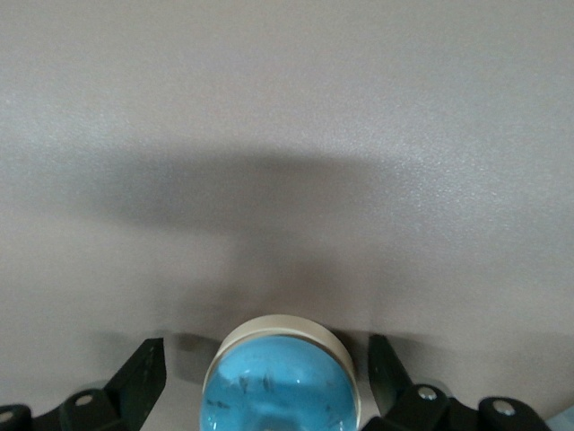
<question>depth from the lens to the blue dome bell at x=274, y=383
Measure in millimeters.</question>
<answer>117 mm.</answer>
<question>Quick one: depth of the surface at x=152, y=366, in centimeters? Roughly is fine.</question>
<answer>14 cm.</answer>
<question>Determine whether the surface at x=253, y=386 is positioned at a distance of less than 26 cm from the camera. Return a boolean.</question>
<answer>True</answer>
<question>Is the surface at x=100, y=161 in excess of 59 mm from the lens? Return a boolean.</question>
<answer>True</answer>
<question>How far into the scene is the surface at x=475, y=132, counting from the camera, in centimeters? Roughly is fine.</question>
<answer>13 cm.</answer>
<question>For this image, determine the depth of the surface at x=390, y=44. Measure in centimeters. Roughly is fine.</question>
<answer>13 cm.</answer>
